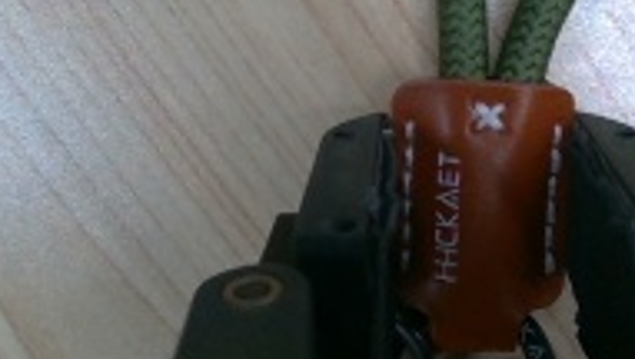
straight-line distance the keychain seen at (497, 234) to the spot at (330, 314) ... 2.2 cm.
the keychain seen at (497, 234) depth from viewpoint ... 8.3 cm.
straight-line distance the spot at (447, 267) to the spot at (161, 141) ... 5.2 cm.
